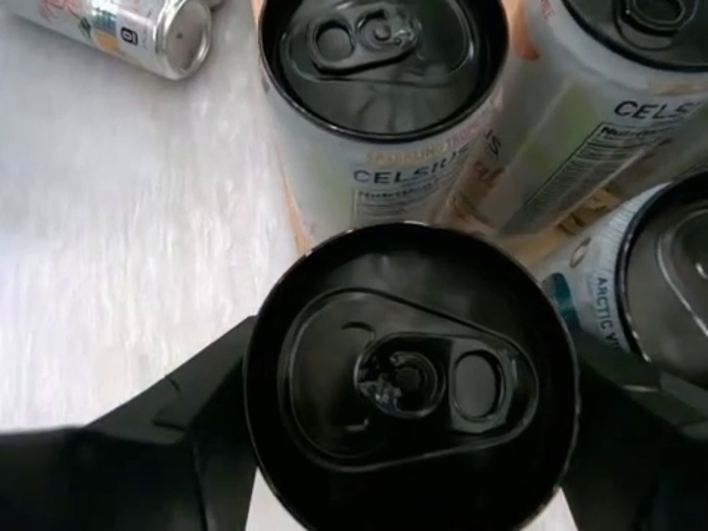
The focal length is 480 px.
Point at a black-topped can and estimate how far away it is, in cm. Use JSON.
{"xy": [413, 375], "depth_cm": 7.8}
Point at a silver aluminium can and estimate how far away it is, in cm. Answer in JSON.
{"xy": [154, 31], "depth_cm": 27.9}
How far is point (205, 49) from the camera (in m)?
0.323
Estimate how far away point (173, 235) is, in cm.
29.9
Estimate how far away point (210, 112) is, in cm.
32.2
